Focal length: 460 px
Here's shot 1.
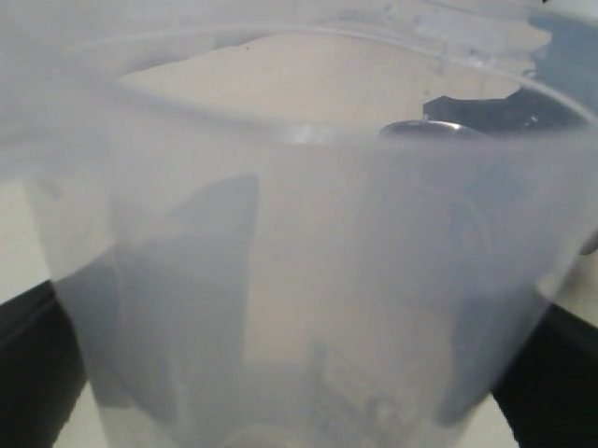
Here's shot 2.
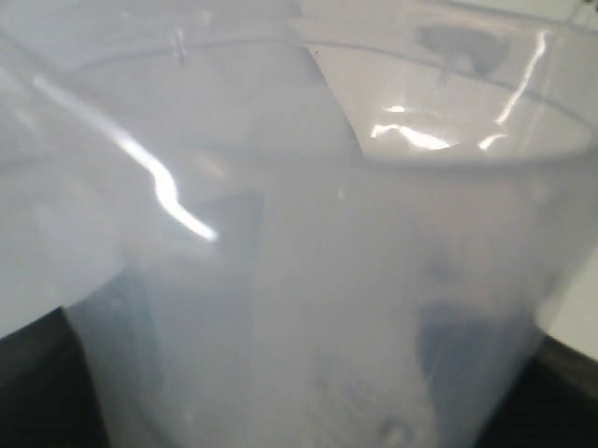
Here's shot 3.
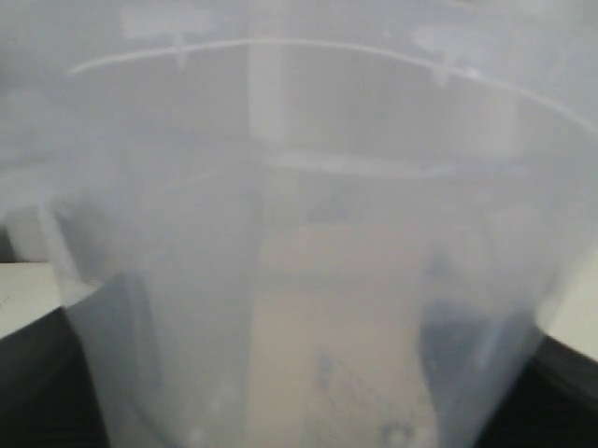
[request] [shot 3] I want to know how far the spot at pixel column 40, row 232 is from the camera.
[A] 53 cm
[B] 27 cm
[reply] B
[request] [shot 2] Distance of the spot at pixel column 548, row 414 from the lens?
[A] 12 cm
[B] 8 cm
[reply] B
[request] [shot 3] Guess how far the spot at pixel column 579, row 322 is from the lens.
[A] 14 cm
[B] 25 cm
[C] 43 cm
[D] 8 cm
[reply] B
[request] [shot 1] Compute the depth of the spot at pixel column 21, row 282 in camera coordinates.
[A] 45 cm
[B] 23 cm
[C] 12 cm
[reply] B
